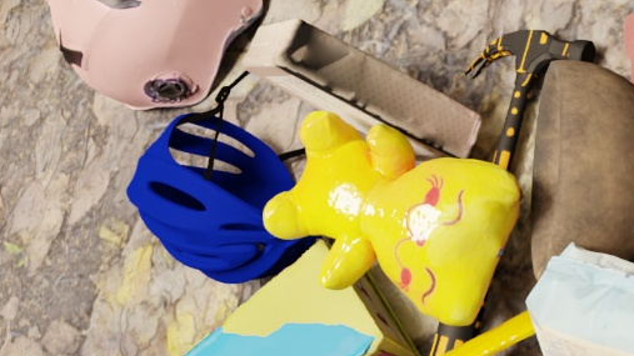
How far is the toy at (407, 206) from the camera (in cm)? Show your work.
Endpoints: (267, 202), (491, 282)
Real span ~ 18.7 cm
Apparent span = sqrt((491 - 267)**2 + (282 - 202)**2) = 238 px
Focal length ~ 1150 px
Depth = focal length * real span / apparent span = 1150 * 18.7 / 238 = 90.4 cm
